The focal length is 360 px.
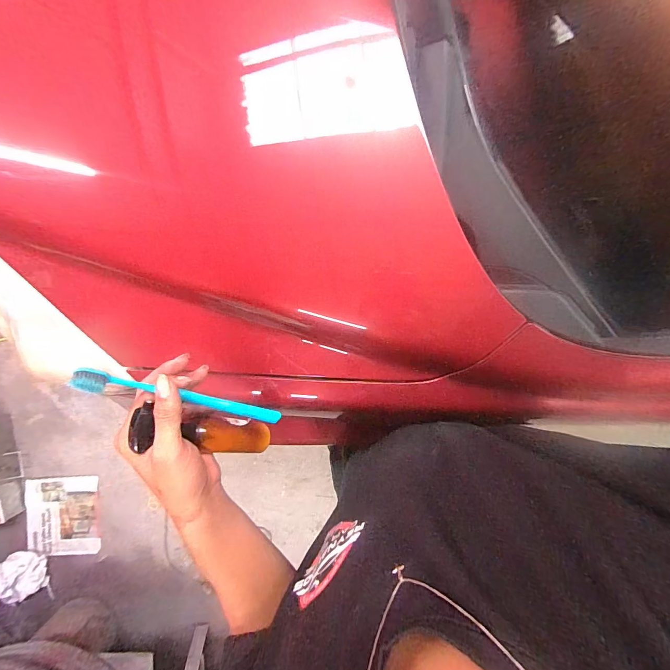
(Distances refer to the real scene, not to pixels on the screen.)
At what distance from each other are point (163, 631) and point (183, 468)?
1.47 meters

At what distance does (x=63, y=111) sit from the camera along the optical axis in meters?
1.01

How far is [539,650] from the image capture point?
146mm

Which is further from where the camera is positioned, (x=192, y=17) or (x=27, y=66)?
(x=192, y=17)

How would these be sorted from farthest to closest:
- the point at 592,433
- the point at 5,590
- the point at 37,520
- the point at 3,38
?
the point at 37,520 → the point at 5,590 → the point at 3,38 → the point at 592,433

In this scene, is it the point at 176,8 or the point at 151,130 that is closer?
the point at 151,130

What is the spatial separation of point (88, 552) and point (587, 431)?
1.69m

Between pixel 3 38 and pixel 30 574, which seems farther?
pixel 30 574

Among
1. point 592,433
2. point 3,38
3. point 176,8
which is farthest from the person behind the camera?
point 176,8

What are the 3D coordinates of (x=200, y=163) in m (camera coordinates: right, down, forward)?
(-0.662, -0.832, 1.754)

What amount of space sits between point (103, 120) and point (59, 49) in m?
0.19

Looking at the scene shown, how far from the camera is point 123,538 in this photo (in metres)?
1.34

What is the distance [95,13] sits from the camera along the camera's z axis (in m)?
1.17

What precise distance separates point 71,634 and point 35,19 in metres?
1.83

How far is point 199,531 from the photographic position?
315mm

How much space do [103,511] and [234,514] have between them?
1.38 metres

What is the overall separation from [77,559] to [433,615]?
5.411ft

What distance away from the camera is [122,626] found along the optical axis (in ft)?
4.04

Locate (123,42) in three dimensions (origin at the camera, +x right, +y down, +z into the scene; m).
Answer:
(-0.748, -1.024, 1.274)

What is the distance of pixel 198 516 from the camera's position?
0.31 metres

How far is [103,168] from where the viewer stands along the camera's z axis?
1139 mm

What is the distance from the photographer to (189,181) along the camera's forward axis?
164.1 cm

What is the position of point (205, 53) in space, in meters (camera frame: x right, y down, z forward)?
(-0.698, -1.496, 1.941)
